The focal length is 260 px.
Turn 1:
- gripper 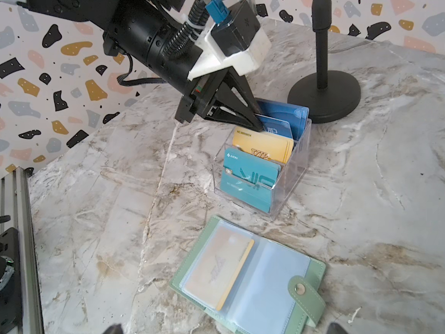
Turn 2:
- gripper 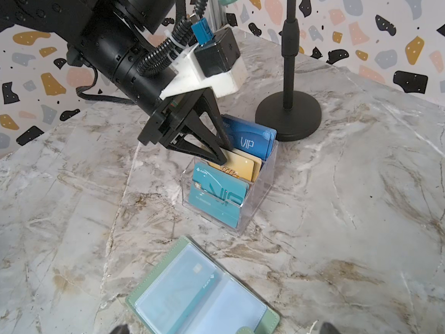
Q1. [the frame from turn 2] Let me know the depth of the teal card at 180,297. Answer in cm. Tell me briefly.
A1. Depth: 30.3 cm.

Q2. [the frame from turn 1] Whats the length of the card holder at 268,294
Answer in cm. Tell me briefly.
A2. Maybe 16.5 cm.

